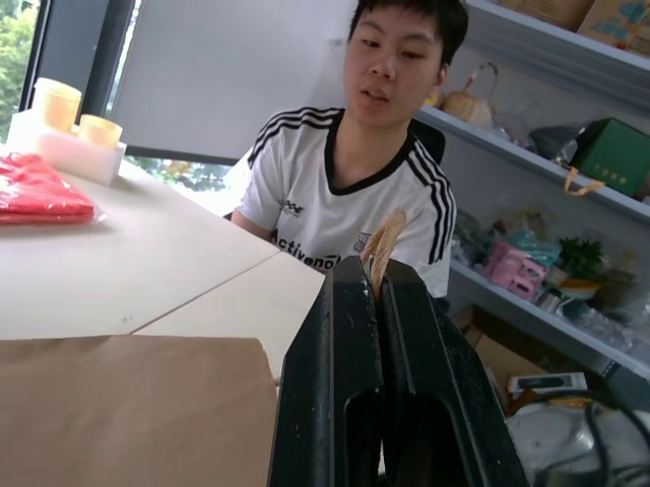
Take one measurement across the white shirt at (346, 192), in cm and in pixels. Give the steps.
True size: about 40.9 cm
Edges: (252, 171), (455, 218)
Apparent size = sqrt((455 - 252)^2 + (218 - 171)^2) = 208 px
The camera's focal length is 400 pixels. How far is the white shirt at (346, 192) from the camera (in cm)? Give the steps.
Depth = focal length * true size / apparent size = 400 * 40.9 / 208 = 78.7 cm
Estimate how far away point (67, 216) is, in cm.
47.0
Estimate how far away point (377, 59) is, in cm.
61.1
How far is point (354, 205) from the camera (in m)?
0.790
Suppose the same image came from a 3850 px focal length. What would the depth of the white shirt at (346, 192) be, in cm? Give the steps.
Depth = focal length * true size / apparent size = 3850 * 40.9 / 208 = 757.0 cm
